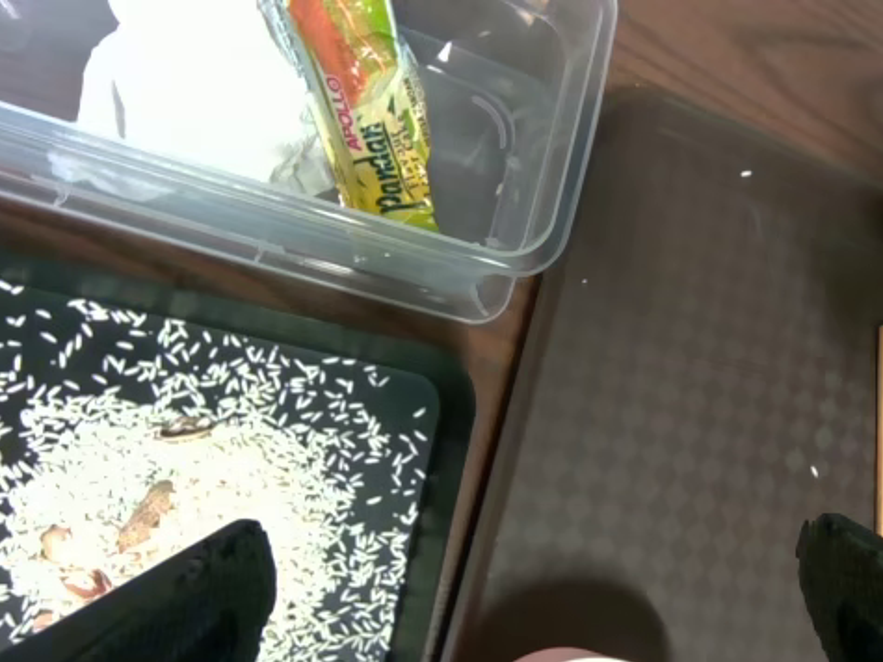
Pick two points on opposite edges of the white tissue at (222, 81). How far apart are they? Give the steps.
Physical span ≈ 9.4 cm
Edges: (95, 47), (305, 104)
Apparent span = √((305 - 95)² + (104 - 47)²) = 218 px
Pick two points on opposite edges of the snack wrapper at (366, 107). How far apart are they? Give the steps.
Physical span ≈ 5.0 cm
Edges: (318, 128), (420, 85)
Apparent span = √((420 - 318)² + (128 - 85)²) = 111 px
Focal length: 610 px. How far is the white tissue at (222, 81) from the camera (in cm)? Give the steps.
Depth = focal length · physical span / apparent span = 610 · 9.4 / 218 = 26.3 cm
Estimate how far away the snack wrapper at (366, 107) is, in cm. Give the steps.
Depth = focal length · physical span / apparent span = 610 · 5.0 / 111 = 27.5 cm
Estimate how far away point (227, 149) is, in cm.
27.5
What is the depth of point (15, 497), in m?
0.24
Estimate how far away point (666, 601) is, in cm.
31.7
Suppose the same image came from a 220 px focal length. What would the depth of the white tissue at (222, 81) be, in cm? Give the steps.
Depth = focal length · physical span / apparent span = 220 · 9.4 / 218 = 9.5 cm
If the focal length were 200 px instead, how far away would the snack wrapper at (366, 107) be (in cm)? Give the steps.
Depth = focal length · physical span / apparent span = 200 · 5.0 / 111 = 9.0 cm
